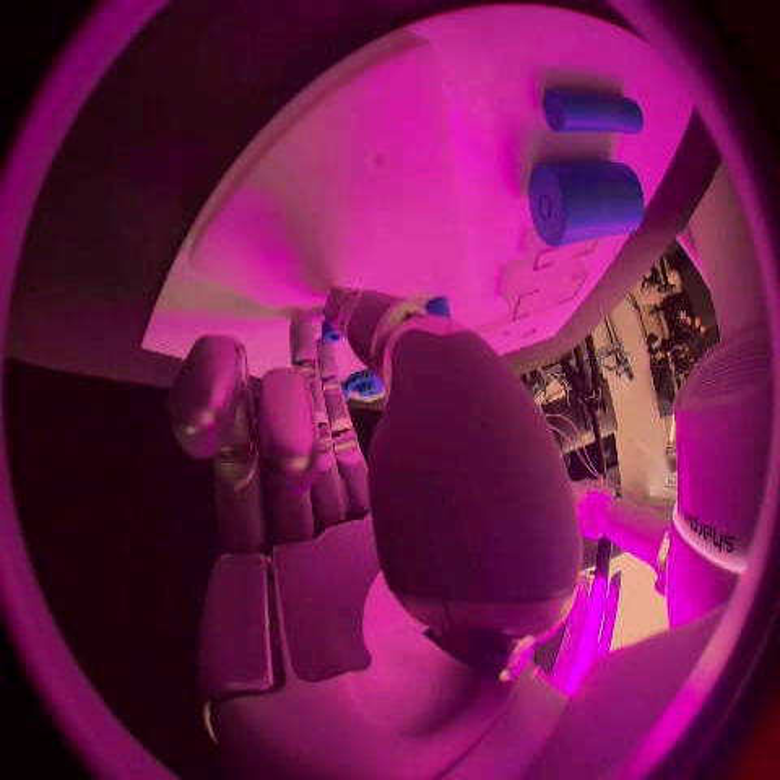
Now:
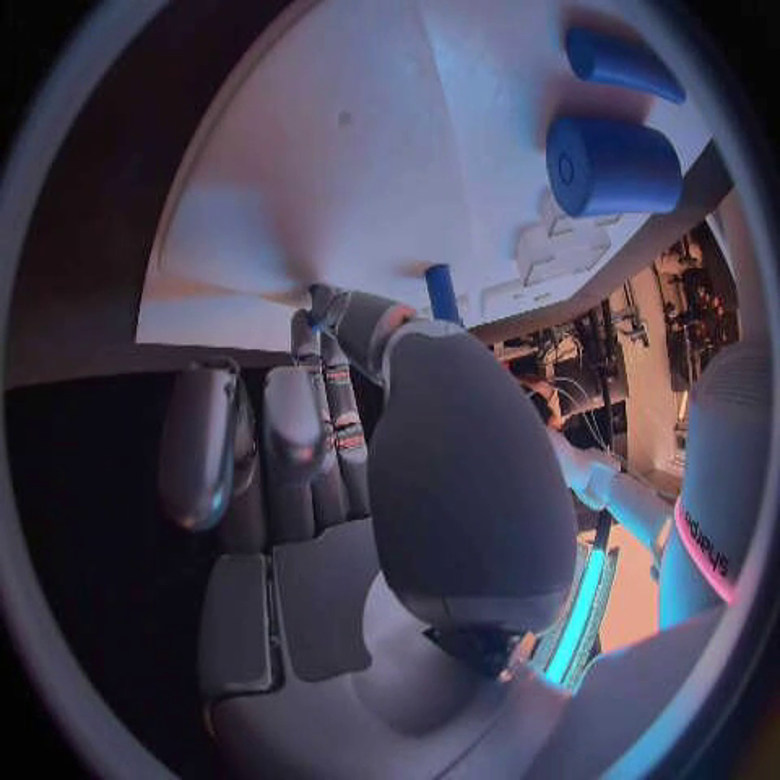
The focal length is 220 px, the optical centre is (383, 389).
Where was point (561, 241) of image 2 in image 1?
[544, 273]
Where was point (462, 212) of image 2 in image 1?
[459, 247]
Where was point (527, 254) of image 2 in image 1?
[514, 287]
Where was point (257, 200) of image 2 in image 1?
[290, 214]
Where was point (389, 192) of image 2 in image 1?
[400, 224]
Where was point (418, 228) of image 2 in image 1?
[421, 260]
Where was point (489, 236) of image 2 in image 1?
[481, 271]
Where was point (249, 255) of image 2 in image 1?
[271, 267]
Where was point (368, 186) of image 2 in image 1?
[383, 216]
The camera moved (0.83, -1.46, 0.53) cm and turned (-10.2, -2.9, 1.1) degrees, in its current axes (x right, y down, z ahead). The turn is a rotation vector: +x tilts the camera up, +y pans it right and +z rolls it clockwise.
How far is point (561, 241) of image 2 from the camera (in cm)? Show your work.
Match in image 1: (544, 273)
Lens distortion: too large to triangulate
Depth ≈ 10.0 cm
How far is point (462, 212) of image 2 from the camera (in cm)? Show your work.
Match in image 1: (459, 247)
Lens distortion: too large to triangulate
Depth ≈ 9.0 cm
